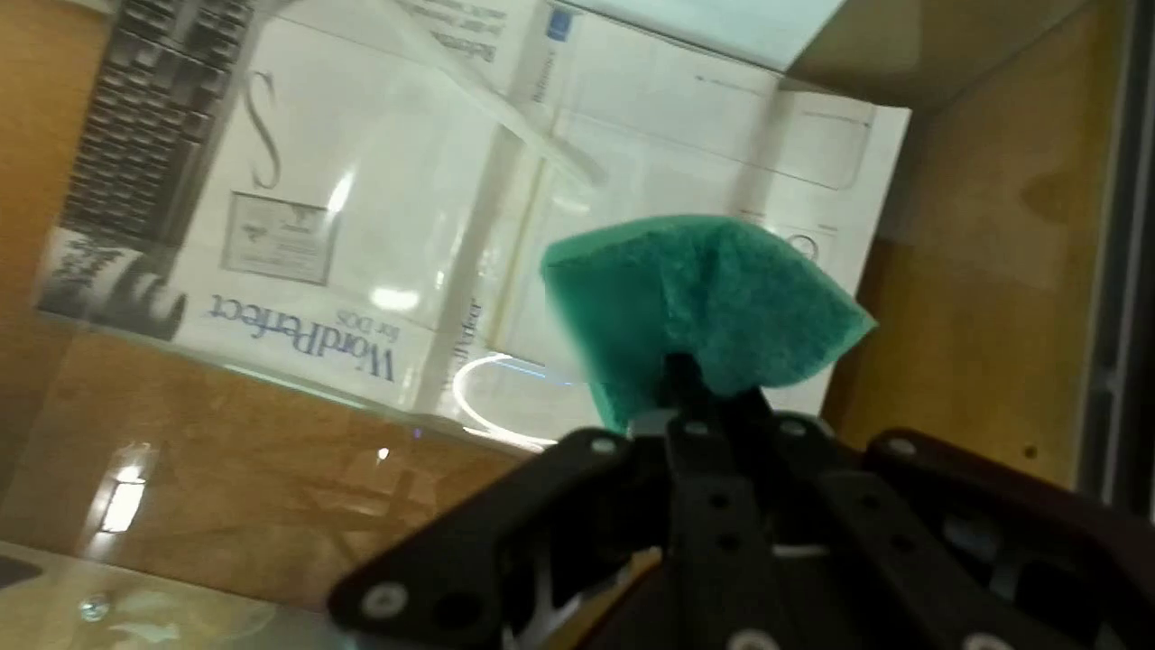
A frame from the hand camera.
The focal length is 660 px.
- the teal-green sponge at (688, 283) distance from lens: 15 cm.
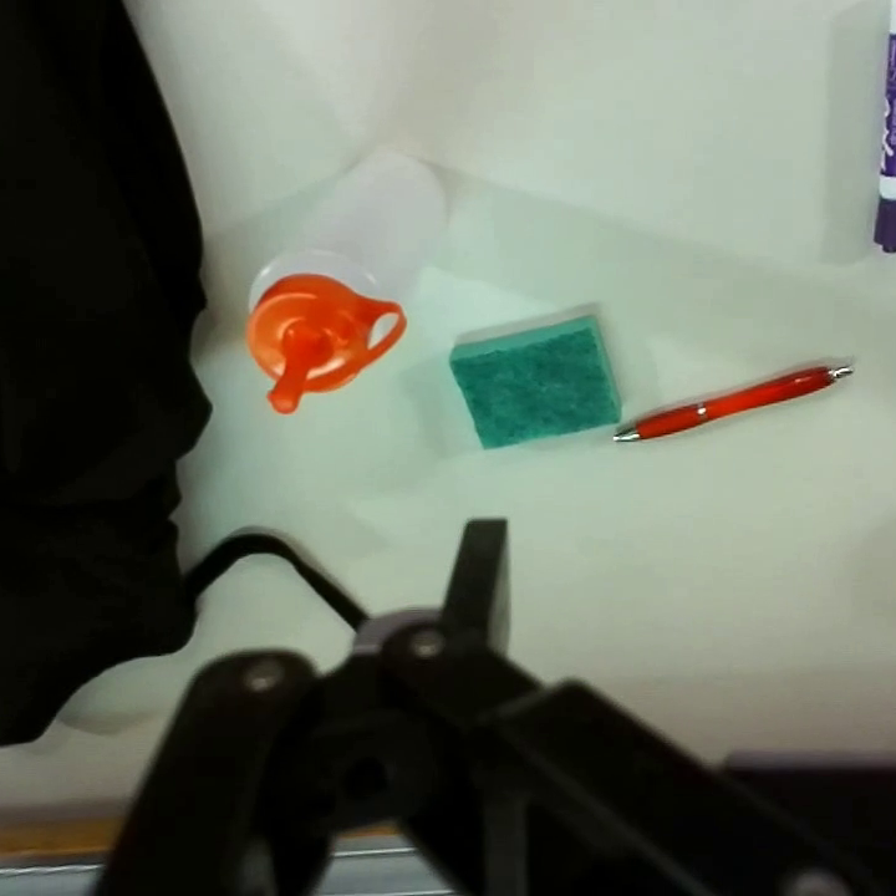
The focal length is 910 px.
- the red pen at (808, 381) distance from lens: 50 cm.
